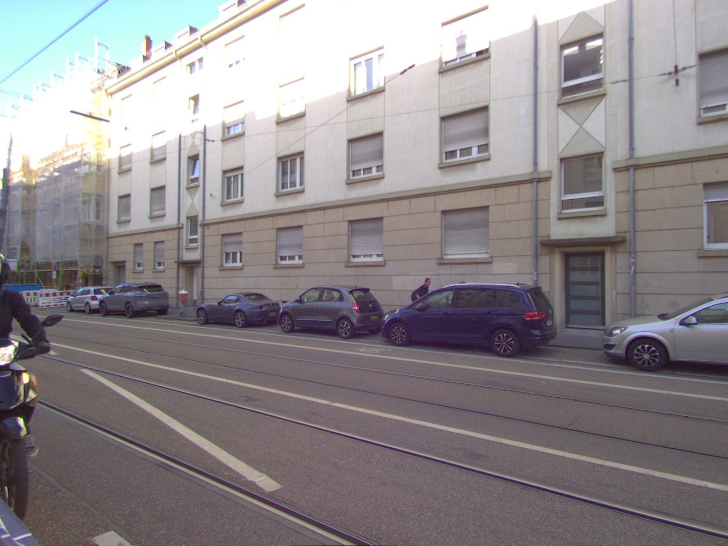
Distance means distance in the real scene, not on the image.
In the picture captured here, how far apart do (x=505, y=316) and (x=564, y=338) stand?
3.18 metres

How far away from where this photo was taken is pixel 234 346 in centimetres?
1097

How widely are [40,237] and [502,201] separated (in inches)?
1337

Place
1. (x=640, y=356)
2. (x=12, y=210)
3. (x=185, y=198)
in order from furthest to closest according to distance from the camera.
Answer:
(x=12, y=210) > (x=185, y=198) > (x=640, y=356)

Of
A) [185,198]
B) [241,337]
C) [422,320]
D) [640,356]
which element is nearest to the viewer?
[640,356]

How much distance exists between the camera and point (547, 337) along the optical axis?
1104 centimetres

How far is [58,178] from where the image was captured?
31252 millimetres

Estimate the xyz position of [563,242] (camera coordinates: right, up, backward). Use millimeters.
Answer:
(5643, 834, -13135)

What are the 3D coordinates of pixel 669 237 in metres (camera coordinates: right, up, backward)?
(7.84, 0.89, -12.01)

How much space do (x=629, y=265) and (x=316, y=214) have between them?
1155 centimetres

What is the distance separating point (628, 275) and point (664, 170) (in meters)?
2.77

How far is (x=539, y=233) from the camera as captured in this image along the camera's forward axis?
13.9 m

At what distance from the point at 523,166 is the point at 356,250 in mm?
6927

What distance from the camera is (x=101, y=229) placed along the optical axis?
101 feet

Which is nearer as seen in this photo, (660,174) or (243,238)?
(660,174)

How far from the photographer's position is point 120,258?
29286 mm

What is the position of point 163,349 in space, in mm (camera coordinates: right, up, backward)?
(-4666, -1725, -10355)

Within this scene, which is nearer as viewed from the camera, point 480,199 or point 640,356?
point 640,356

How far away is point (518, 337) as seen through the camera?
10.3 metres

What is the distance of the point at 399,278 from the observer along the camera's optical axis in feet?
54.8

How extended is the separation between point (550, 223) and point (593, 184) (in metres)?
3.85

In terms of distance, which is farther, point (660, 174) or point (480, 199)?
point (480, 199)

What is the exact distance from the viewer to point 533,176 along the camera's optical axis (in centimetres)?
1382
